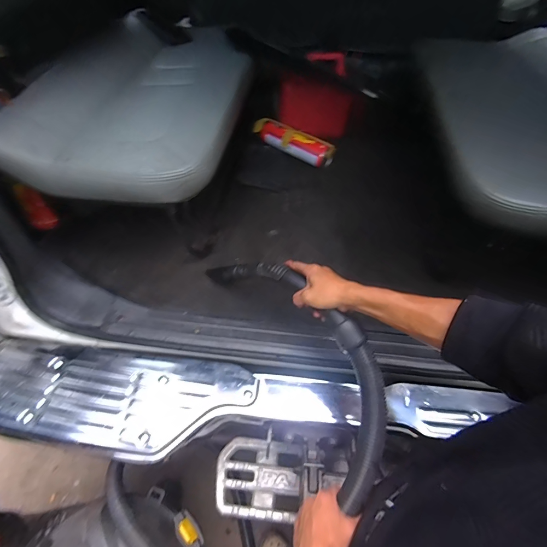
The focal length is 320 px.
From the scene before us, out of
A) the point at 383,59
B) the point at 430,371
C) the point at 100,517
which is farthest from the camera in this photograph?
the point at 383,59

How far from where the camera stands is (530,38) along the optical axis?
3.133ft

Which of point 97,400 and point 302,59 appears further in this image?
point 302,59

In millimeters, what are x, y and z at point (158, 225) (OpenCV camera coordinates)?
(-302, -128, 849)

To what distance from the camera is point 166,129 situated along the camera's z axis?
62.9cm

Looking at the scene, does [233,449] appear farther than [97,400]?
Yes

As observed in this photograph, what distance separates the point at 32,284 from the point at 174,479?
2.832 ft

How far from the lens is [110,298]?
2.327 ft

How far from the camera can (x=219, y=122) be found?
0.644m

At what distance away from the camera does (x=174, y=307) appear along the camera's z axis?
693mm

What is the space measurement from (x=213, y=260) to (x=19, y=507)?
1217 mm

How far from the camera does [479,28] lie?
1.117m

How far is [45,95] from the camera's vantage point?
2.260 feet

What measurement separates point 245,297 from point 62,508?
1.085m

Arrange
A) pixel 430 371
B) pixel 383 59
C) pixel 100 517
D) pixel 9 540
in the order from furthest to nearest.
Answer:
pixel 383 59, pixel 9 540, pixel 100 517, pixel 430 371

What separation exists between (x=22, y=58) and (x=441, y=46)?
110.9cm

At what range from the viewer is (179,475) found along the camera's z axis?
3.737 ft

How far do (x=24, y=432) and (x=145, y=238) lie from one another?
471 millimetres

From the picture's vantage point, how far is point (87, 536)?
657mm

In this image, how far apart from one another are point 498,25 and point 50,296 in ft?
5.238

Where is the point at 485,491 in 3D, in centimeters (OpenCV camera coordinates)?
(15.7, 16.2, 23.9)

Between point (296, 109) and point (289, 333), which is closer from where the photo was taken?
point (289, 333)

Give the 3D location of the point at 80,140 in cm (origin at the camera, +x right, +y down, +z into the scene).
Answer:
(-36.4, -25.2, 60.8)
